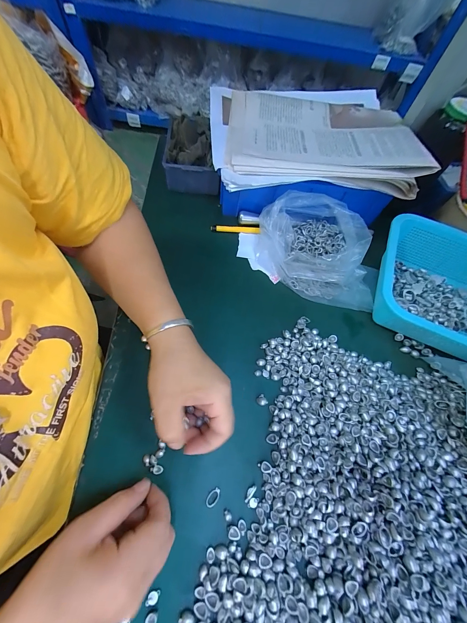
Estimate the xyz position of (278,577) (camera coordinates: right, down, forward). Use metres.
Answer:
(0.041, 0.243, 0.226)

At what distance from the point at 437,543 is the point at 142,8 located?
109.46 inches

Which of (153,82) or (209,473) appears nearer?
(209,473)

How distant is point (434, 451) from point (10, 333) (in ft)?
1.28

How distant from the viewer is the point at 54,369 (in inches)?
7.09

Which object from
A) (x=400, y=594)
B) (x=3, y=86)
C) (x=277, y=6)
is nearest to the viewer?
(x=3, y=86)

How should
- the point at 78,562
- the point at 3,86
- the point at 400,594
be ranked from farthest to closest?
the point at 400,594
the point at 78,562
the point at 3,86

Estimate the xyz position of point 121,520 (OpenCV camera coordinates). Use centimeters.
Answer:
(-9.0, 16.8, 19.9)

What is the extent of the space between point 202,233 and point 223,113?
22.0cm

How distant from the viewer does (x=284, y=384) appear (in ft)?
1.02

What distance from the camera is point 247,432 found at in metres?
0.28

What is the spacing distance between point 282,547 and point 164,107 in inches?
100.90

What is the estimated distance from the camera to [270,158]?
1.091 ft

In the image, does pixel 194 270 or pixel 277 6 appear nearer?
pixel 194 270

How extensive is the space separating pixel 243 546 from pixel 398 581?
140 mm

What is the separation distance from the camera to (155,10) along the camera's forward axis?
5.499ft

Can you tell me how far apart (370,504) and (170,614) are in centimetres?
20.3

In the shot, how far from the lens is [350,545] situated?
237 millimetres

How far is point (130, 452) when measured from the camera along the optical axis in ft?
0.85

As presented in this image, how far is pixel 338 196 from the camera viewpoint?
0.38m

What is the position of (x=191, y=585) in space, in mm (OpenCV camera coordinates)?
(-38, 245, 222)

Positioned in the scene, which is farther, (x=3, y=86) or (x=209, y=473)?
(x=209, y=473)

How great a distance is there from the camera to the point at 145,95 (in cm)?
196.1
